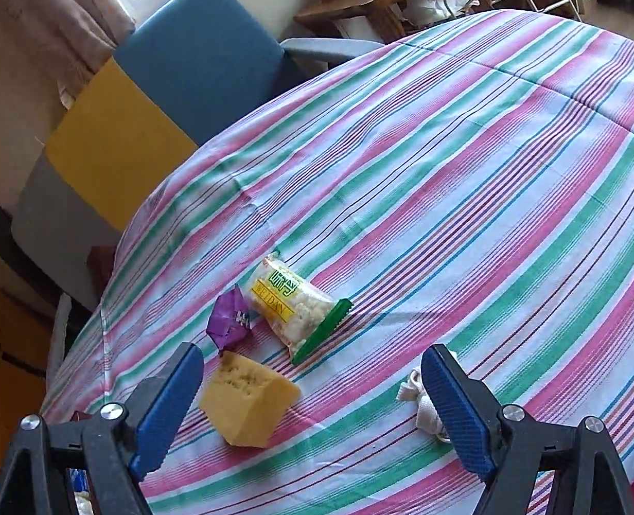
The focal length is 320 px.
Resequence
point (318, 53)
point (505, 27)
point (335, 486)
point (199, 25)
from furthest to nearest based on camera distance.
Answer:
point (199, 25), point (318, 53), point (505, 27), point (335, 486)

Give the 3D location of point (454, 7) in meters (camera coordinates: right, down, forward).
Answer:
(0.395, -0.710, 0.626)

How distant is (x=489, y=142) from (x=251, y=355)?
0.28m

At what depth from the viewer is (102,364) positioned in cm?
41.0

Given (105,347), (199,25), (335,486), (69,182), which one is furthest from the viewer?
(69,182)

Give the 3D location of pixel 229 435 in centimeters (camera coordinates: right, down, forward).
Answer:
(-6.0, 12.2, 18.7)

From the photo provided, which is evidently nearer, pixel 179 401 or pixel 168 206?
pixel 179 401

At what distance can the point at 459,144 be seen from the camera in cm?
25.6

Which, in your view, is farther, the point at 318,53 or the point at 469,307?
the point at 318,53

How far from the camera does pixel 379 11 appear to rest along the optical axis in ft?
1.95

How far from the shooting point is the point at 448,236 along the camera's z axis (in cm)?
22.1

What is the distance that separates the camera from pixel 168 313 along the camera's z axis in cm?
36.7

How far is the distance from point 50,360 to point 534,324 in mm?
1153

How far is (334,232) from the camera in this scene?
0.29 meters

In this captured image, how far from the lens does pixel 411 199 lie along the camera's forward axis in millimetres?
256

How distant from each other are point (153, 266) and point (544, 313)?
0.47 m

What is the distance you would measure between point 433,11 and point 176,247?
890 mm

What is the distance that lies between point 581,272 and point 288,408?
22.6 cm

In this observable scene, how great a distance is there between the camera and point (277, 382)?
20.7 centimetres

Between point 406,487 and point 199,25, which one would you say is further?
point 199,25

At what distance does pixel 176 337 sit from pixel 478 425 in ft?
1.12

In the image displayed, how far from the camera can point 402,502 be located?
139 millimetres

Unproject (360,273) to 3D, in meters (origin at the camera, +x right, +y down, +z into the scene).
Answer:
(0.034, 0.013, 0.248)
